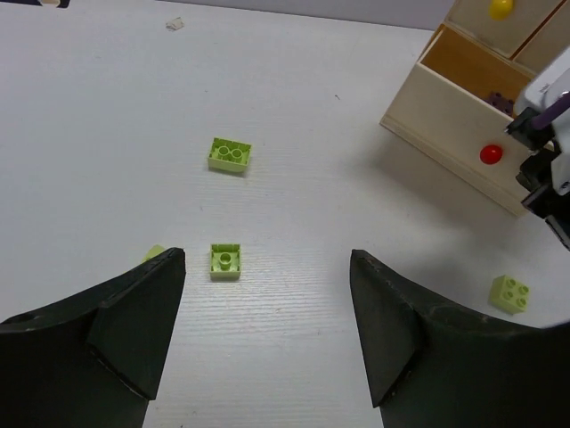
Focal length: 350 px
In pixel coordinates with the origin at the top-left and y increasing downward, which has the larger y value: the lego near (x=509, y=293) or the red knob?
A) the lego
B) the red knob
A
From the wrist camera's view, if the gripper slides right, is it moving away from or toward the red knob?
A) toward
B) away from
A
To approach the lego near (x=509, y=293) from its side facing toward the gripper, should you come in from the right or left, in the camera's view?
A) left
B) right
A
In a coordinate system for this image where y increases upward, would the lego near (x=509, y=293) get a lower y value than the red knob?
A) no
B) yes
B
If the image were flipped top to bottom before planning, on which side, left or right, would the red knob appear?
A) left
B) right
B
